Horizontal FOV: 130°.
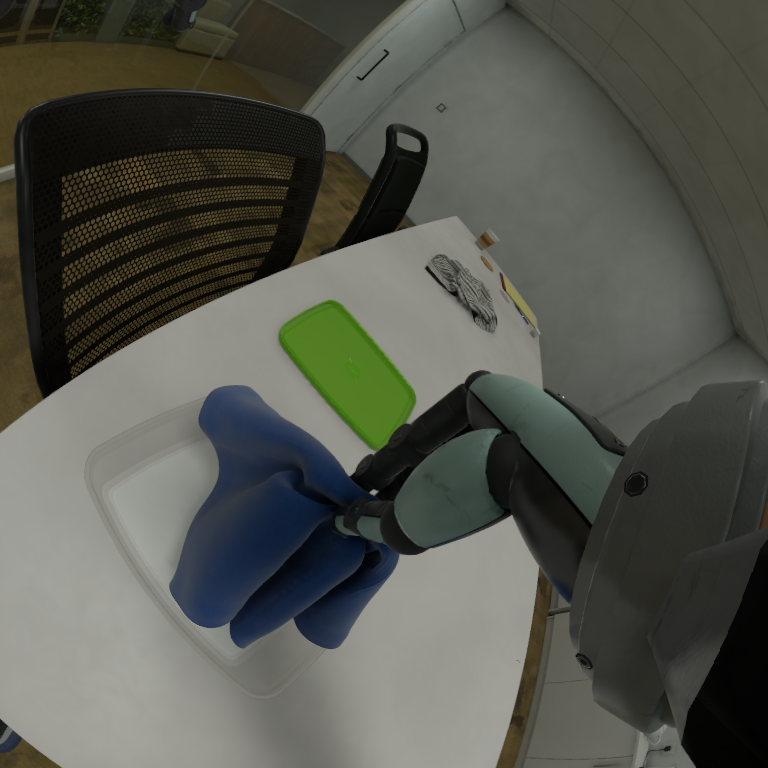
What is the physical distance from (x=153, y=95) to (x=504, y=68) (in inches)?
149.74

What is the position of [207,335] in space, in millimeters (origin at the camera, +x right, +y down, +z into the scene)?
(-202, -56, 350)

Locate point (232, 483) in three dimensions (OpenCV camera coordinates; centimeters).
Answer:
(-10.2, 6.7, 20.6)

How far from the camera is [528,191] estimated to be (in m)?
2.843

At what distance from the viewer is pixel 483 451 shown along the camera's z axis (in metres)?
0.076

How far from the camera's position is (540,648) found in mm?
1607

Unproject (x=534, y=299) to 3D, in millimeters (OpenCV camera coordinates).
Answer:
(1656, -930, 3400)

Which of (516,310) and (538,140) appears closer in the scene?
(516,310)

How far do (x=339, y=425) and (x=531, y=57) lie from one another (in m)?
3.983

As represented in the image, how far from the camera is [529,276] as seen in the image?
3.298 m

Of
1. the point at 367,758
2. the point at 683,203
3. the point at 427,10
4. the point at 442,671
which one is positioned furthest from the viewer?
the point at 683,203

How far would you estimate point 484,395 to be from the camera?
0.099 meters

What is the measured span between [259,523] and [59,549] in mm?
206

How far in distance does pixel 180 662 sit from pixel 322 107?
331.3cm

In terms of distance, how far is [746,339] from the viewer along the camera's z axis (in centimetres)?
221.7

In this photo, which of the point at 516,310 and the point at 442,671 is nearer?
the point at 442,671

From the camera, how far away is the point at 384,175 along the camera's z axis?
70.0 centimetres

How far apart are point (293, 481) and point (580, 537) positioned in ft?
0.431

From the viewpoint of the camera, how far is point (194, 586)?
0.142 m

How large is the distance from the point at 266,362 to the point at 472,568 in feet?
1.406

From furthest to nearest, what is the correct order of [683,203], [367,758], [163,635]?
1. [683,203]
2. [367,758]
3. [163,635]

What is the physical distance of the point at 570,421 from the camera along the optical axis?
0.224 feet
